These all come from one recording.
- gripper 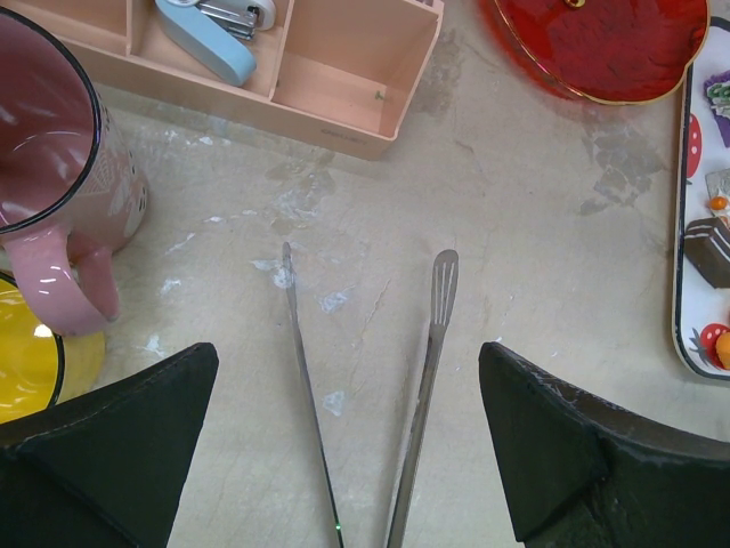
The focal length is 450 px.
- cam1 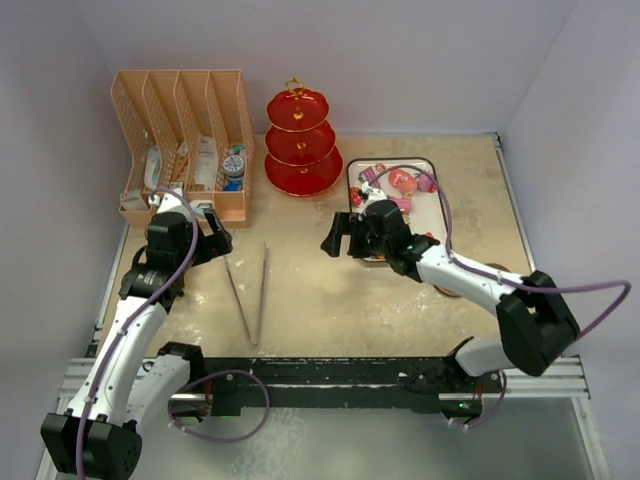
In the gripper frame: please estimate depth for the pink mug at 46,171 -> around 25.6 centimeters
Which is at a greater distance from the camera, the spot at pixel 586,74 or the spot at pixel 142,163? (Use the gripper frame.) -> the spot at pixel 586,74
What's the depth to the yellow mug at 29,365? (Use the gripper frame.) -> around 24.8 centimeters
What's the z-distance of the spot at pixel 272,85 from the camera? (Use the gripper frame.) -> around 26.7 centimeters
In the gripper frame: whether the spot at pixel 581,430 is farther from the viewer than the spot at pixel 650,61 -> no
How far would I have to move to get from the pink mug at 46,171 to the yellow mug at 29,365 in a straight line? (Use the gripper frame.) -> around 11.2 centimeters
